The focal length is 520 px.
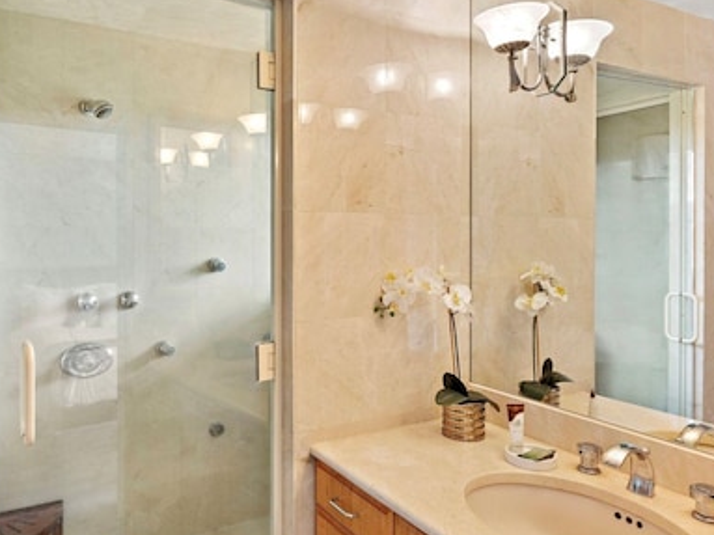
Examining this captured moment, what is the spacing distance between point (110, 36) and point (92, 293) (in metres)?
0.70

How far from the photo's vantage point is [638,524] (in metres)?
1.26

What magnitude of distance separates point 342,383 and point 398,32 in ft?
3.74

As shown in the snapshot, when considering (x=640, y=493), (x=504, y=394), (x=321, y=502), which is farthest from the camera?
(x=504, y=394)

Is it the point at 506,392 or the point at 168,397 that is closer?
the point at 168,397

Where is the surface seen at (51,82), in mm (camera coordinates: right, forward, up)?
(-794, 1253, 479)

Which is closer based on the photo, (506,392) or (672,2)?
(672,2)

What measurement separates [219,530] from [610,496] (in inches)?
41.7

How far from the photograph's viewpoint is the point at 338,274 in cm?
161

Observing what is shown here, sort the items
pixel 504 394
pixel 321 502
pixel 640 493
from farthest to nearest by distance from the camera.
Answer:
pixel 504 394 > pixel 321 502 > pixel 640 493

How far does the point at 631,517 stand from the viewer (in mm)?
1274

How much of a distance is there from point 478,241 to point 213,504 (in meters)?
1.23

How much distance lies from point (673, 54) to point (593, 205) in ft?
1.41

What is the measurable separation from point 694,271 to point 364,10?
3.82 ft

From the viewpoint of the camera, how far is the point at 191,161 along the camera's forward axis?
1.48 metres

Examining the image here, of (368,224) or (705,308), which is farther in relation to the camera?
(368,224)

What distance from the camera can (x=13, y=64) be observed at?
3.89 feet

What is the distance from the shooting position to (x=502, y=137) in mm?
1866

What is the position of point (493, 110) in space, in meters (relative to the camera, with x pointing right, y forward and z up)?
(0.45, 1.88, 0.53)

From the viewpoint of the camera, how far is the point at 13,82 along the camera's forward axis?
1.19 m

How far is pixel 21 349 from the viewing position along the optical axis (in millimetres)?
1208

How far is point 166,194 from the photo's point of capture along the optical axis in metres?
1.44

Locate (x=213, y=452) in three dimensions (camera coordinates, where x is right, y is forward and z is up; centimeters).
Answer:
(-44, 154, -56)
